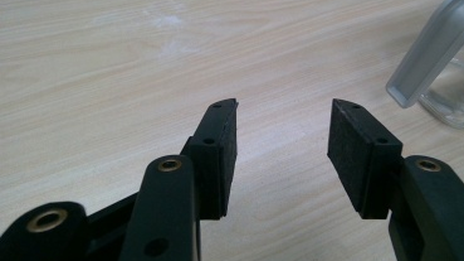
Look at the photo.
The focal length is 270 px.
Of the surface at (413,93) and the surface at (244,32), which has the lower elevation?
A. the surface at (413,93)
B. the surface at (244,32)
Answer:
B
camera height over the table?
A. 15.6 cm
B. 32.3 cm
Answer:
A
